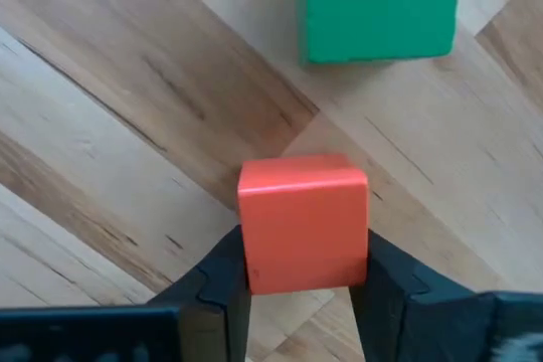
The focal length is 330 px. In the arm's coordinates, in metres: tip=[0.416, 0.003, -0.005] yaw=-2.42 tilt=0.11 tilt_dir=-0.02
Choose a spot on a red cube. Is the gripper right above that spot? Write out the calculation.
Red cube: pixel (304, 221)
Spot straight below the gripper: (296, 237)
Offset right in the picture ≈ 0.000 m
Offset up in the picture ≈ 0.017 m
Picture right, in the arm's axes = (cos(yaw), sin(yaw)) = (cos(-2.42), sin(-2.42)) = (-0.751, -0.661)
Picture up, in the arm's axes = (-sin(yaw), cos(yaw)) = (0.661, -0.751)
Move = offset right × picture right + offset up × picture up = 0.000 × (-0.751, -0.661) + 0.017 × (0.661, -0.751) = (0.011, -0.013) m
Goal = tip + move = (0.416, 0.003) + (0.011, -0.013) = (0.427, -0.010) m
Length of the move = √(0.011² + (-0.013)²) = 0.017 m
Lined up (within 0.02 m)? 0.017 < 0.02, so yes
